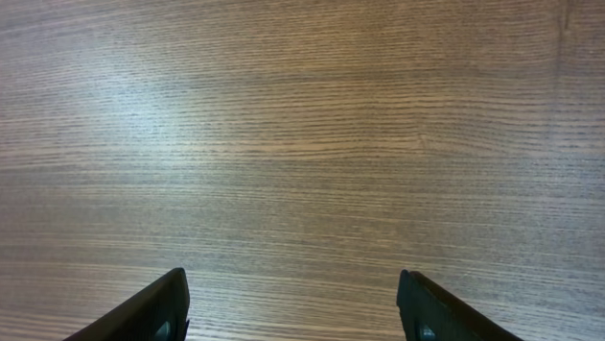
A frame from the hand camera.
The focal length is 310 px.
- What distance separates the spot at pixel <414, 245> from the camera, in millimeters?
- 204 mm
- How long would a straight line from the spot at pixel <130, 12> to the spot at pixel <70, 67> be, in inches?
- 2.6 in
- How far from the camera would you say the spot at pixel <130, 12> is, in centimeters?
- 22.4 cm
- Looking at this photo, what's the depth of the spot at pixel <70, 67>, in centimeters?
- 23.5 cm
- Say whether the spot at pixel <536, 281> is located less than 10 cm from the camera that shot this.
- no
